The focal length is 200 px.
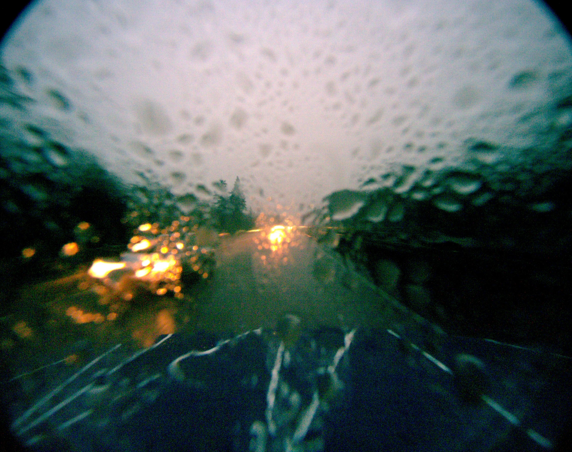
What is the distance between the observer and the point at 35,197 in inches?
881

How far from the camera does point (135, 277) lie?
4.71 meters

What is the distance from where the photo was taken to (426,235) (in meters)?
5.81

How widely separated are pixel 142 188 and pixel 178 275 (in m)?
86.5

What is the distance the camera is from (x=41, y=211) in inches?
894

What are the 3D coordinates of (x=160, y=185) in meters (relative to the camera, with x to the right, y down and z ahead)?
(-39.47, -13.30, 62.87)

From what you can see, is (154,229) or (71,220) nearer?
(71,220)

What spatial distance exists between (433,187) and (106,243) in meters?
56.7

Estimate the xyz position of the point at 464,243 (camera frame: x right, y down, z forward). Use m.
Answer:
(4.01, 0.34, 4.54)

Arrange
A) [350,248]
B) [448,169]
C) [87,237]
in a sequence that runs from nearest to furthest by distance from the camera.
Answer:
[350,248]
[87,237]
[448,169]

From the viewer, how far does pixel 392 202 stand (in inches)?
2305

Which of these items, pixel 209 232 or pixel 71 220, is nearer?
pixel 71 220

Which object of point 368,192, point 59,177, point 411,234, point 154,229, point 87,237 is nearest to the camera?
point 411,234

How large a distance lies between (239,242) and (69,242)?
17.0 m

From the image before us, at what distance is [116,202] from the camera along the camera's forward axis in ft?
124

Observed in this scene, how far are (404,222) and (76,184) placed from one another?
71205mm

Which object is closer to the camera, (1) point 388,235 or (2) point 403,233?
(2) point 403,233

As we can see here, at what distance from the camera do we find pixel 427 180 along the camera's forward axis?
147ft

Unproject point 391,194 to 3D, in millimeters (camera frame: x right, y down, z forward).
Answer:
(28746, -9133, 55331)

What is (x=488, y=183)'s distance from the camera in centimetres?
4156

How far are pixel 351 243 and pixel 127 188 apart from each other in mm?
41678

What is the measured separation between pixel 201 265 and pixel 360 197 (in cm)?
6913

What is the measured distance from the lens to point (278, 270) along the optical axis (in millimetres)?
6611
